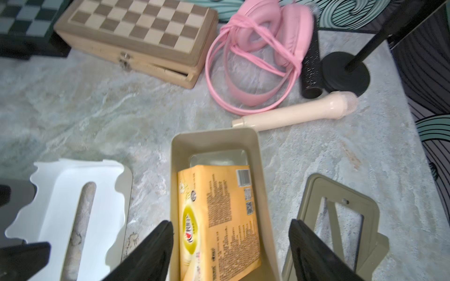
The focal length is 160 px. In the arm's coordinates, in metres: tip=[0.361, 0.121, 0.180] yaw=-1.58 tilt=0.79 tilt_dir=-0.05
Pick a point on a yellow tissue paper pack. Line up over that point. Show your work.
Yellow tissue paper pack: pixel (219, 214)
Spot straight below the gripper: (225, 212)
Error right in the picture ≈ -0.008 m
Error up in the picture ≈ -0.001 m
Picture right, in the arm's axes = (cos(yaw), sin(yaw)) = (cos(-1.58), sin(-1.58)) = (-0.009, -1.000)
Picture up, in the arm's axes = (-sin(yaw), cos(yaw)) = (1.000, -0.009)
Move = error right × picture right + error up × picture up = -0.008 × (-0.009, -1.000) + (-0.001) × (1.000, -0.009) = (-0.001, 0.008) m
New position = tip + move = (0.361, 0.121) + (-0.001, 0.008) = (0.360, 0.129) m
Distance to move = √((-0.001)² + 0.008²) = 0.008 m
Lined up before moving (within 0.02 m)? 0.008 < 0.02, so yes
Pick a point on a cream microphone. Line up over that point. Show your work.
Cream microphone: pixel (296, 113)
Spot straight below the gripper: (225, 212)
Error right in the picture ≈ 0.130 m
Error up in the picture ≈ 0.155 m
Picture right, in the arm's axes = (cos(yaw), sin(yaw)) = (cos(-1.58), sin(-1.58)) = (-0.009, -1.000)
Picture up, in the arm's axes = (-sin(yaw), cos(yaw)) = (1.000, -0.009)
Move = error right × picture right + error up × picture up = 0.130 × (-0.009, -1.000) + 0.155 × (1.000, -0.009) = (0.154, -0.131) m
New position = tip + move = (0.361, 0.121) + (0.154, -0.131) = (0.515, -0.010) m
Distance to move = √(0.154² + (-0.131)²) = 0.202 m
Lined up before moving (within 0.02 m)? 0.202 ≥ 0.02, so no
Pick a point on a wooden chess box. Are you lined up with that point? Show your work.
Wooden chess box: pixel (146, 32)
Spot straight below the gripper: (225, 212)
Error right in the picture ≈ -0.153 m
Error up in the picture ≈ 0.284 m
Picture right, in the arm's axes = (cos(yaw), sin(yaw)) = (cos(-1.58), sin(-1.58)) = (-0.009, -1.000)
Picture up, in the arm's axes = (-sin(yaw), cos(yaw)) = (1.000, -0.009)
Move = error right × picture right + error up × picture up = -0.153 × (-0.009, -1.000) + 0.284 × (1.000, -0.009) = (0.285, 0.150) m
New position = tip + move = (0.361, 0.121) + (0.285, 0.150) = (0.646, 0.271) m
Distance to move = √(0.285² + 0.150²) = 0.322 m
Lined up (within 0.02 m)? 0.322 ≥ 0.02, so no
